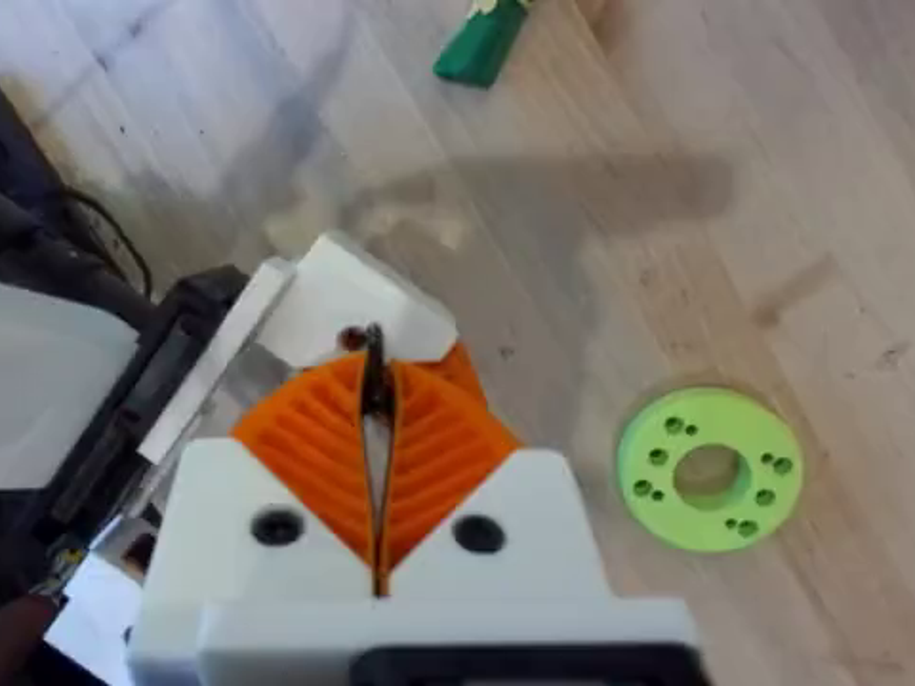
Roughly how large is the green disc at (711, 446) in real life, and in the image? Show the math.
Physical size ≈ 9.0 cm
Edge pixels: (711, 387), (711, 551)
Size in pixels = 551 - 387 = 164 px
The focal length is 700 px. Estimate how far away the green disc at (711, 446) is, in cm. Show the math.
Depth = focal length · physical size / size in pixels = 700 · 9.0 / 164 = 38.4 cm
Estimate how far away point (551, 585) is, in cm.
10.6
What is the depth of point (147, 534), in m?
0.249
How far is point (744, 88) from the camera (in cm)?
34.0
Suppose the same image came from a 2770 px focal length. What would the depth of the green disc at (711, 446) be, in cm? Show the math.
Depth = focal length · physical size / size in pixels = 2770 · 9.0 / 164 = 152.0 cm
